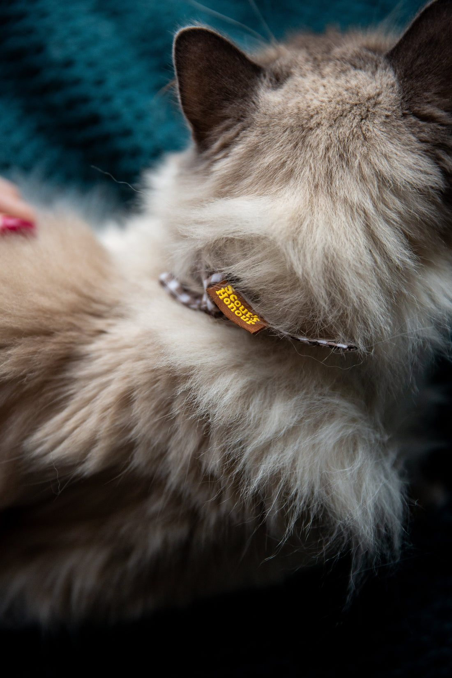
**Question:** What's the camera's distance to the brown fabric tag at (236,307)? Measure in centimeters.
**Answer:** Approximately 23 centimeters.

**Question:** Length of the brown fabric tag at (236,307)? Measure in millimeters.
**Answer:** Best guess, 30 millimeters.

